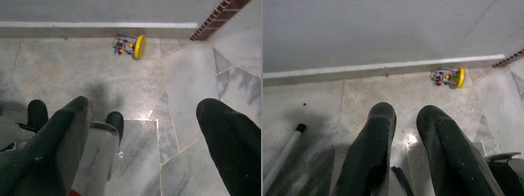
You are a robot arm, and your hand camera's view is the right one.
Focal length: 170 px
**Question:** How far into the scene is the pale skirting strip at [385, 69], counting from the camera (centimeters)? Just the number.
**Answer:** 64.5

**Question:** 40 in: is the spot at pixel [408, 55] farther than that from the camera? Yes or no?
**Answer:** no

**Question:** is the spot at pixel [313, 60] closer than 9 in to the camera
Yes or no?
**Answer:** no

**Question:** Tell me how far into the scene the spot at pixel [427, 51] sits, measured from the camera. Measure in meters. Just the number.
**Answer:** 0.558

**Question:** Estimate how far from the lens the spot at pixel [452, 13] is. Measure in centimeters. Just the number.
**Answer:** 38.3

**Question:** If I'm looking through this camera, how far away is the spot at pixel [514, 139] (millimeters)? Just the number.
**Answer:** 727

